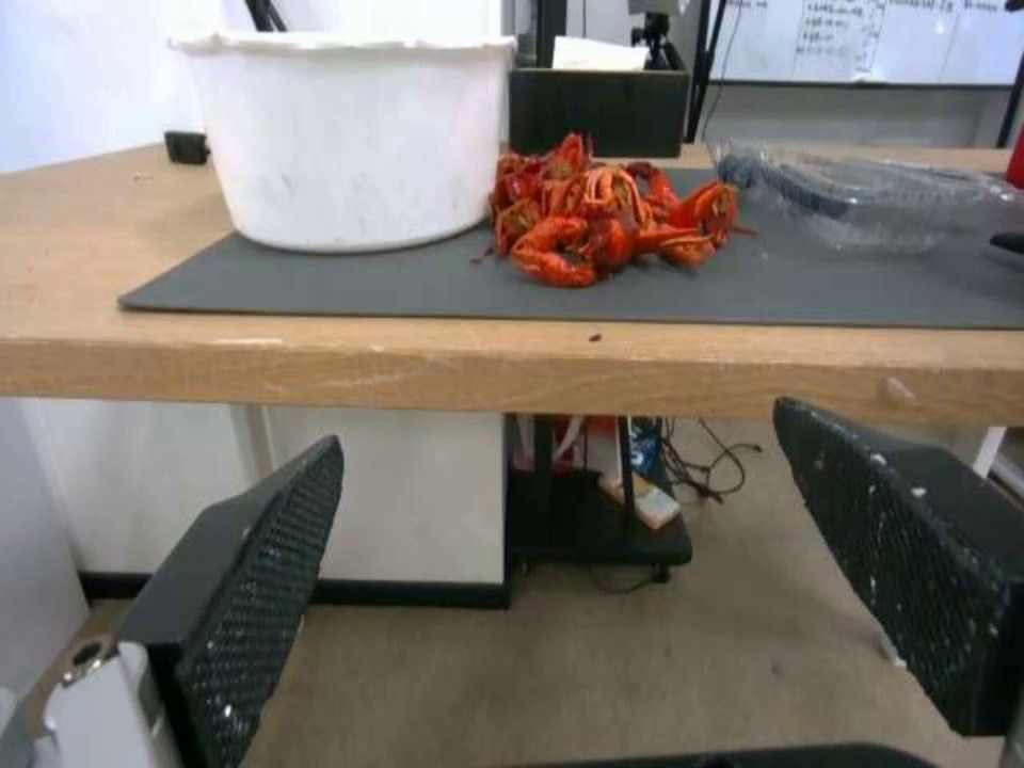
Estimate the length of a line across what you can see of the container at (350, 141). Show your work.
Real span ≈ 18.1 cm
Opposite edges: (208, 140), (498, 144)
Apparent span = sqrt((498 - 208)^2 + (144 - 140)^2) = 290 px
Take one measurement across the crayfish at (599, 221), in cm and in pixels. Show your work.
Real span ≈ 14.6 cm
Opposite edges: (494, 186), (707, 257)
Apparent span = sqrt((707 - 494)^2 + (257 - 186)^2) = 225 px
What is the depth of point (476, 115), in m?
0.32
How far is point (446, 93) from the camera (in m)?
0.30
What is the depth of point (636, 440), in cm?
144.1
